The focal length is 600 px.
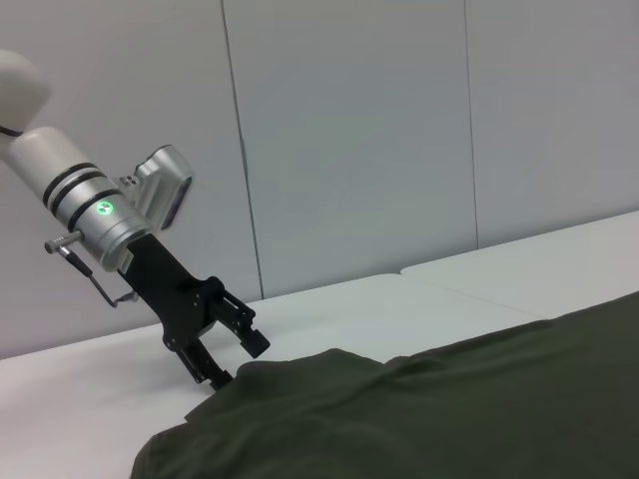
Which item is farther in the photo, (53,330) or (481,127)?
(481,127)

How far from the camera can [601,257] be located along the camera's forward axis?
872 millimetres

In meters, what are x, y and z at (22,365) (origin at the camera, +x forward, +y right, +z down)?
(0.695, -0.345, 0.142)

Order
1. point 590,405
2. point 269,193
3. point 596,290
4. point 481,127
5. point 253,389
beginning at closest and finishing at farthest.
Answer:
point 590,405 < point 253,389 < point 596,290 < point 269,193 < point 481,127

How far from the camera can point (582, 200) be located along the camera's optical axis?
1111 millimetres

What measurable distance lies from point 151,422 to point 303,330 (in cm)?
23.2

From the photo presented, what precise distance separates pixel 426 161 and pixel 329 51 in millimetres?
231

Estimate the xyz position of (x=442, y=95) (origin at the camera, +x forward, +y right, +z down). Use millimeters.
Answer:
(956, 184, -230)

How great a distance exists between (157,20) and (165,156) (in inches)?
10.76

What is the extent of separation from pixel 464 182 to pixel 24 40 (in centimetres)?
66.2

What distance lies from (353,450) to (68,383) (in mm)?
353

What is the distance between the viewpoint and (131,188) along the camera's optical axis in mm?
587

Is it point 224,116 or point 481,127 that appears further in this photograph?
point 481,127

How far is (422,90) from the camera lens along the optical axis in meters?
0.94

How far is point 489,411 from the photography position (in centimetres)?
45.5

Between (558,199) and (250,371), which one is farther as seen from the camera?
(558,199)

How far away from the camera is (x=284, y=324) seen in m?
0.74

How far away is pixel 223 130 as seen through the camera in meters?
0.82

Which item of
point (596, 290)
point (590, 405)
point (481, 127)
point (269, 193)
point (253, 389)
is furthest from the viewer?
point (481, 127)

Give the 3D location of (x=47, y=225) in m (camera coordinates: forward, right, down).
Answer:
(0.743, -0.339, -0.020)

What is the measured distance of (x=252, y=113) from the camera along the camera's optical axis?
0.83 metres

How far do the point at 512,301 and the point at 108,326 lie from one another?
1.666 feet

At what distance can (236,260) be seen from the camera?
84.8 cm
